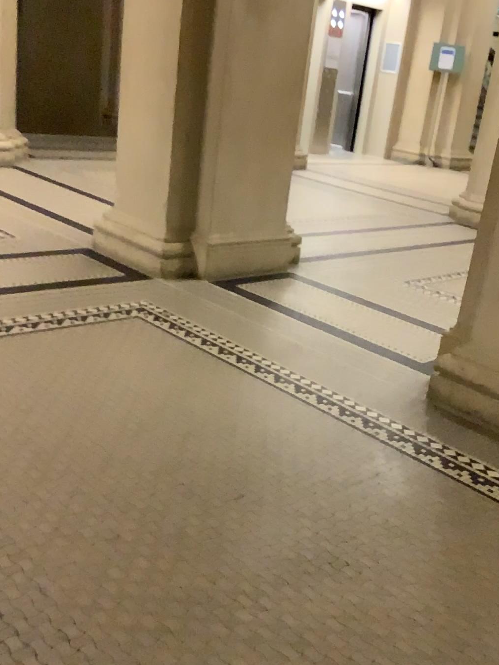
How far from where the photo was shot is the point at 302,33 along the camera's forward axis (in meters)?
4.75

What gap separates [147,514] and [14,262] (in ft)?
8.67

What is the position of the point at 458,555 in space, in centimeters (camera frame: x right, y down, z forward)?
(60, 64, 223)

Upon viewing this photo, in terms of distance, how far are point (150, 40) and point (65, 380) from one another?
2.37m

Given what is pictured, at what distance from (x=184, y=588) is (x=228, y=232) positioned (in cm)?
309

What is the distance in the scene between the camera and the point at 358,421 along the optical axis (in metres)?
3.02

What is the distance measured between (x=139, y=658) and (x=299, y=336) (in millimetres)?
2302

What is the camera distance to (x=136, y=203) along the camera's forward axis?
4913 mm

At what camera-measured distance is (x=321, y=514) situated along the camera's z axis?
2.37 metres

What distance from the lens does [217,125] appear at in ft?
15.1

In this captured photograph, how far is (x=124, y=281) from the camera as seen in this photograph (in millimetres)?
4481

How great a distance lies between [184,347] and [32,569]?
170 cm

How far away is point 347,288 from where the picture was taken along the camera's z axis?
4676mm

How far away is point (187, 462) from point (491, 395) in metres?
1.32

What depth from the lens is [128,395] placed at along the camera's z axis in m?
3.01

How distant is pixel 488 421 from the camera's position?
10.3ft

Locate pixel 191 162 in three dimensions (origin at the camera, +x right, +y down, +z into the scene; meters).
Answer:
(-0.33, -0.99, 4.65)

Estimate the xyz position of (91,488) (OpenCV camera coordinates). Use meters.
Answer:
(-0.47, 0.47, 2.37)
